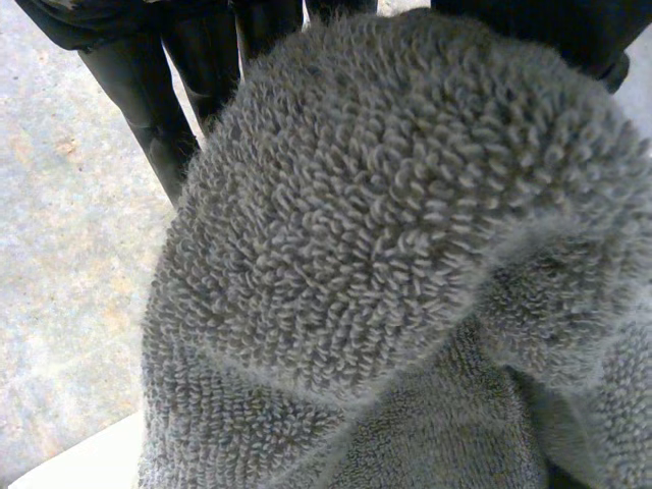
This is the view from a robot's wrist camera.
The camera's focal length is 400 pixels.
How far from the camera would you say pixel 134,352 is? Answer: About 0.629 metres from the camera.
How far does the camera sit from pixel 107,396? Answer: The depth is 0.622 metres.
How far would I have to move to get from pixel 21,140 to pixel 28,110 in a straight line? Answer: Close to 0.043 metres.
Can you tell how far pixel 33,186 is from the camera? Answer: I'd say 0.575 metres.
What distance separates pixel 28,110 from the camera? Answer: It's about 0.568 metres away.
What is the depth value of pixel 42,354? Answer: Somewhere near 0.593 metres.
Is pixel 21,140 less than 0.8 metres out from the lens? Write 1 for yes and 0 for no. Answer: 1
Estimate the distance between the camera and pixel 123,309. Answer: Depth: 0.622 metres.
